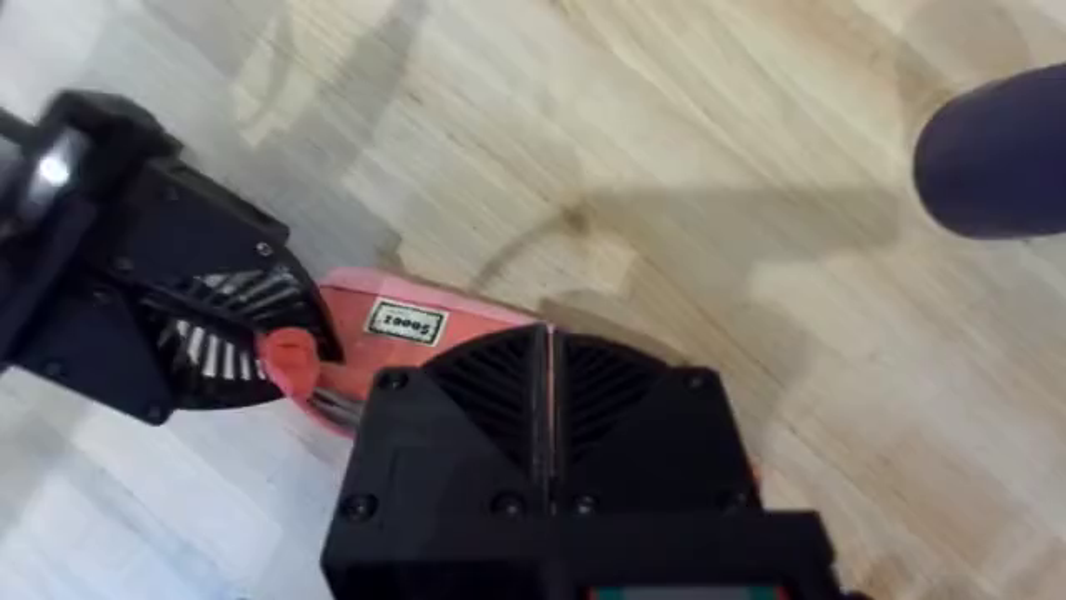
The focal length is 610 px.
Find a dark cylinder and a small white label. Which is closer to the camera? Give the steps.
Dark cylinder: pixel (990, 155), depth ~ 25.3 cm
Small white label: pixel (405, 322), depth ~ 28.7 cm
Comparison: 25.3 < 28.7
Answer: dark cylinder
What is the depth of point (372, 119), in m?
0.327
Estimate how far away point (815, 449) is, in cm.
32.1
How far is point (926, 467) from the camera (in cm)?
31.7
